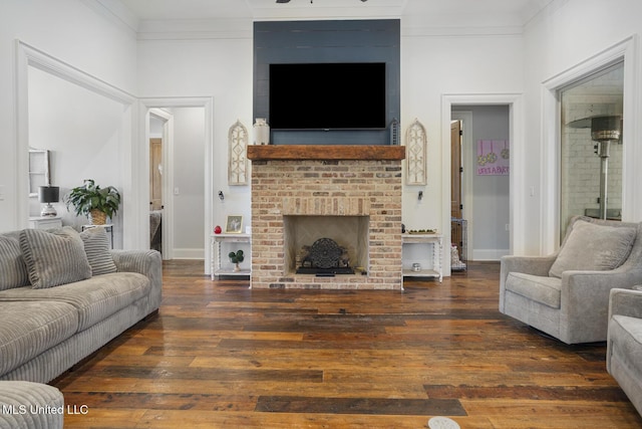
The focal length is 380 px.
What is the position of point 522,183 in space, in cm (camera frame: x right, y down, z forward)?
(250, -39, 479)

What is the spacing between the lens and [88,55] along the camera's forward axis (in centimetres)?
400

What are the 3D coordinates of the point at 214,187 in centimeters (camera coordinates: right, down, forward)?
(-137, -35, 493)

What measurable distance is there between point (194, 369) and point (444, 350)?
5.19 feet

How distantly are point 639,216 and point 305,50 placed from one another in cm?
360

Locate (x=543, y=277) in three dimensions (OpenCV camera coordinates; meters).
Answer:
(1.67, 0.48, 2.90)

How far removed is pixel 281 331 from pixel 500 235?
4564 mm

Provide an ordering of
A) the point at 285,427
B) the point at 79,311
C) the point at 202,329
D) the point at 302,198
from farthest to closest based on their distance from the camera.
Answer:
1. the point at 302,198
2. the point at 202,329
3. the point at 79,311
4. the point at 285,427

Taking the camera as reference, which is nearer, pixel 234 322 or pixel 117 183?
pixel 234 322

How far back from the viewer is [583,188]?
12.5 feet

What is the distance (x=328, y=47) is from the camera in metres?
4.49

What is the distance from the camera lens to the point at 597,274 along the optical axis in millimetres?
2494

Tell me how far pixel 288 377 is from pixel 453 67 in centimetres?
425

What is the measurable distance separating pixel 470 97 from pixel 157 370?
14.7 ft

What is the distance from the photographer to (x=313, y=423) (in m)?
1.71

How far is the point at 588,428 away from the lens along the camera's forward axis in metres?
1.68

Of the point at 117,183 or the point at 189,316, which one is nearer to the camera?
the point at 189,316

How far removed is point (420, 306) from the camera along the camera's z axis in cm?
355

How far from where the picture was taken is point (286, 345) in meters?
2.61

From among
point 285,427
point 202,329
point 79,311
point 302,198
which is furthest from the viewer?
point 302,198

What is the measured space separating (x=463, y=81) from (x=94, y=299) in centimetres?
457

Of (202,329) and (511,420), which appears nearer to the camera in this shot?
(511,420)

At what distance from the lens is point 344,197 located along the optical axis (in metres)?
4.28
